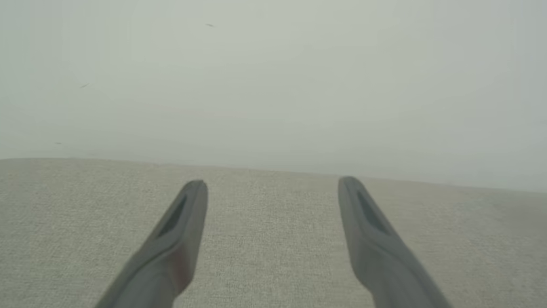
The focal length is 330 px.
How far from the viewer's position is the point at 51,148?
62.6 cm

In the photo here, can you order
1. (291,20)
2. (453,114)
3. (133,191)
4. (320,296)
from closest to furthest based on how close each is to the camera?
(320,296) → (133,191) → (291,20) → (453,114)

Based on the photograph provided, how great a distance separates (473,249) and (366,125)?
322mm

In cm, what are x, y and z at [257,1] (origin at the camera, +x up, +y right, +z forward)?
(23.7, -2.4, 52.0)

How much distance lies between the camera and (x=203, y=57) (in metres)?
0.557

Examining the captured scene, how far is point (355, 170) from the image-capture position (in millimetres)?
660

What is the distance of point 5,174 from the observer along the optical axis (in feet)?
1.362

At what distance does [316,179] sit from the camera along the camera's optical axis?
457 millimetres

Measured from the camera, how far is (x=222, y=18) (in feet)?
1.740

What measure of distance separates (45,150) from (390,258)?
2.339 feet

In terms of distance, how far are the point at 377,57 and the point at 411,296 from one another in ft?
1.824

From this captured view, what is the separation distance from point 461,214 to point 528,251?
7.9cm

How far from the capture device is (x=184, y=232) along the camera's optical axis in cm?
8.0

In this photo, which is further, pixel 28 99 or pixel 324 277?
pixel 28 99

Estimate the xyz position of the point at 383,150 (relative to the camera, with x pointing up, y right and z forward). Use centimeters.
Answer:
(0.7, 21.6, 64.4)

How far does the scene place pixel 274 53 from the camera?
0.556 m

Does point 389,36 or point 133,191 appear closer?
point 133,191

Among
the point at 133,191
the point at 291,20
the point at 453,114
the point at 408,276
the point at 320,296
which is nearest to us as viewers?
the point at 408,276

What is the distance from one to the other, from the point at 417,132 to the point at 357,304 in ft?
1.472

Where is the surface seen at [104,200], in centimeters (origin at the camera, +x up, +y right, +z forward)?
(-5.1, -18.7, 37.2)

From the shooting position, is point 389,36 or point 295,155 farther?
point 295,155

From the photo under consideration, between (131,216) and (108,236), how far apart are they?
0.034 metres

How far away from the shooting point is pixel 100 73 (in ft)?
1.857
